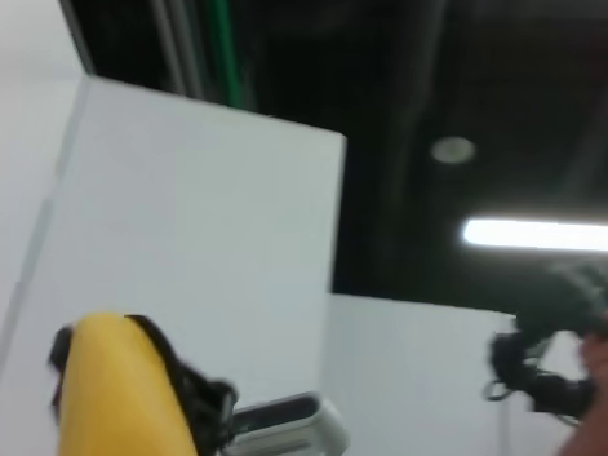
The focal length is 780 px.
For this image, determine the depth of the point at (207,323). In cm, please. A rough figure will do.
Maybe 95cm.
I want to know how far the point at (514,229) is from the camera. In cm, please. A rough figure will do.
375cm from the camera.
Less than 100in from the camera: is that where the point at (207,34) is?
yes
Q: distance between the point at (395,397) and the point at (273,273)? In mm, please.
approx 590mm
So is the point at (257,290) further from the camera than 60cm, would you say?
yes
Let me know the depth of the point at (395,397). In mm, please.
Close to 1495mm.
